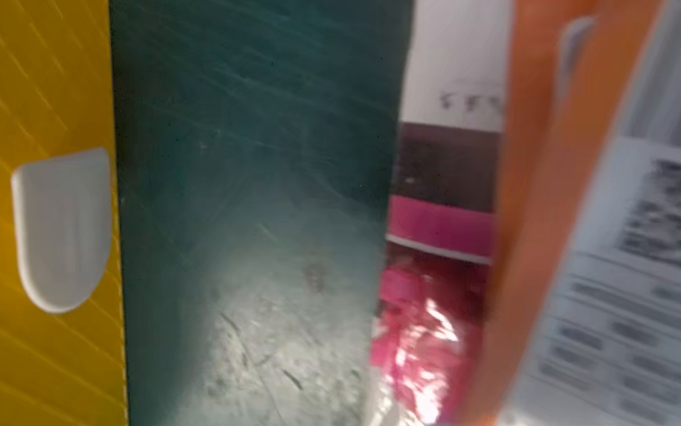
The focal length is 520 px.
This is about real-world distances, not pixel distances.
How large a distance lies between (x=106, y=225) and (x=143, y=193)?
0.019 metres

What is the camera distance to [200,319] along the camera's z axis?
15.9 centimetres

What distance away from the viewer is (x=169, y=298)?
160mm

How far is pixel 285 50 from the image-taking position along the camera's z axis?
140mm

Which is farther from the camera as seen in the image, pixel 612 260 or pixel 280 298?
pixel 280 298

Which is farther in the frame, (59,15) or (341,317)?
(341,317)

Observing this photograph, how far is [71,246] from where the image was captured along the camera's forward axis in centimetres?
12.3

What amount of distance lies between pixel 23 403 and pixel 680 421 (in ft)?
0.478

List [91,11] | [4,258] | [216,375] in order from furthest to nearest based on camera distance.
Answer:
[216,375] → [91,11] → [4,258]

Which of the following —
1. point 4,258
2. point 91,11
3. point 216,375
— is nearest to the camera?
point 4,258

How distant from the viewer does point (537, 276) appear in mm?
122

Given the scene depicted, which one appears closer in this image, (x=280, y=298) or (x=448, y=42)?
(x=448, y=42)

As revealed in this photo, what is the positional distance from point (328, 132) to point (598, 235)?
6.4 cm

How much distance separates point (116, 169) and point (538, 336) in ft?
0.400

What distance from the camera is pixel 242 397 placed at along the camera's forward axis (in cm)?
16.2

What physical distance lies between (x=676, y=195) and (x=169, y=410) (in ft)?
0.477

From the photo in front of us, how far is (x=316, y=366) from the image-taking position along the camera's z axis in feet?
0.511

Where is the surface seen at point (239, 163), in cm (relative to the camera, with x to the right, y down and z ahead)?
(-3.0, -1.3, 14.8)

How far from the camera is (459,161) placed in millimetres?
130

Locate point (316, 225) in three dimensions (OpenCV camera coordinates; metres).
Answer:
(-0.008, 0.003, 0.148)

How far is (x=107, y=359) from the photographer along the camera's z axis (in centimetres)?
15.6

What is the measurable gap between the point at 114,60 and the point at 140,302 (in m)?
0.072

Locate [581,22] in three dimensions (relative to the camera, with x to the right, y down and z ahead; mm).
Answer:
(46, -36, 120)
